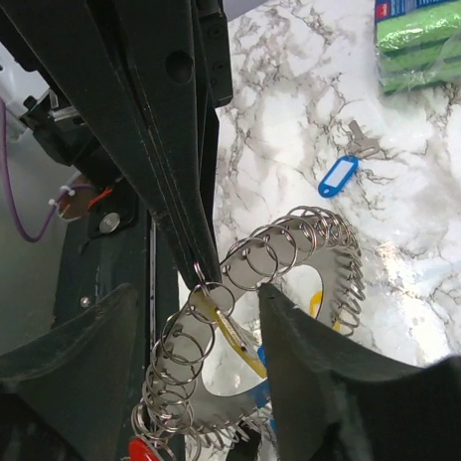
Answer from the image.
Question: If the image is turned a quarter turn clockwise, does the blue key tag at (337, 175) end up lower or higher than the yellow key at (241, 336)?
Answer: lower

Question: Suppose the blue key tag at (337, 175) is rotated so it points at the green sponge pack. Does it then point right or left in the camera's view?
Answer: right

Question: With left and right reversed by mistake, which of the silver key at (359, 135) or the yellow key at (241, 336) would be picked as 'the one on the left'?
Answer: the silver key

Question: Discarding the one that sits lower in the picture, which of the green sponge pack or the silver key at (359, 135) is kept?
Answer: the green sponge pack

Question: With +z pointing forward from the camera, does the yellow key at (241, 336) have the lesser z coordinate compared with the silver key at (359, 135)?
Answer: yes

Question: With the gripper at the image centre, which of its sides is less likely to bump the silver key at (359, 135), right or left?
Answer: left

